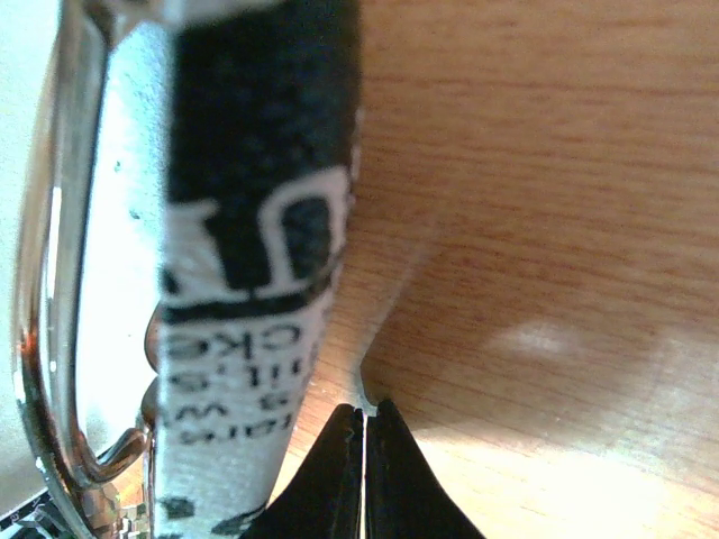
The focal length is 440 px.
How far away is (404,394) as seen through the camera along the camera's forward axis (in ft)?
0.29

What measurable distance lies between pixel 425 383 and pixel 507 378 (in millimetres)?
17

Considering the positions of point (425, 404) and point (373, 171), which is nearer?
point (373, 171)

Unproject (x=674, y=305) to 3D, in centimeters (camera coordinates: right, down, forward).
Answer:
(3.9, 0.5, 5.4)

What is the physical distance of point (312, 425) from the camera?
0.11 m

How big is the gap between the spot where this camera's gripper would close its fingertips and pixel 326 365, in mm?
14

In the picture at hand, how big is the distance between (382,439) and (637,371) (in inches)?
1.57

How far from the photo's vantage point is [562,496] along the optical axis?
0.268 feet

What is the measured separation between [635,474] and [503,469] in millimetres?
23

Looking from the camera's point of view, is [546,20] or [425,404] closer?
[546,20]

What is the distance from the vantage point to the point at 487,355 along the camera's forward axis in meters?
0.07

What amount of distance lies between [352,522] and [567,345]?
0.158 feet

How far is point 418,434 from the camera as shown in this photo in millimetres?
94

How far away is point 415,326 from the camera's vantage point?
78 mm

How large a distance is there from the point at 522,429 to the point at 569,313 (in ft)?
0.09

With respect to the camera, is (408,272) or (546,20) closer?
(546,20)

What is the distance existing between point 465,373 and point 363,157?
41 millimetres

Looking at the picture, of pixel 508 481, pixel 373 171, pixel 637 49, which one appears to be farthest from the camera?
pixel 508 481

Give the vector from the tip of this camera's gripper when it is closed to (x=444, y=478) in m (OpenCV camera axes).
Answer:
(0.017, 0.014, 0.001)

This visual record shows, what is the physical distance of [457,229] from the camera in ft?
0.21

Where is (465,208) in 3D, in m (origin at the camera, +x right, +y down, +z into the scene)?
(0.015, -0.008, 0.061)

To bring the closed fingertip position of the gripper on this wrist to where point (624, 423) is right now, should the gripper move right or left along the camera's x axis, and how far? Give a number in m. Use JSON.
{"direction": "right", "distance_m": 0.039}

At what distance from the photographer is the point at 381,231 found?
7.1 centimetres

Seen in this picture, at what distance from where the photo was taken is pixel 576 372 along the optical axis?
66mm

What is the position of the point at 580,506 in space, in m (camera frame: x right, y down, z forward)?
(0.041, 0.045, 0.081)

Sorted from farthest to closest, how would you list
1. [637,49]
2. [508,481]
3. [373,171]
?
[508,481] > [373,171] > [637,49]
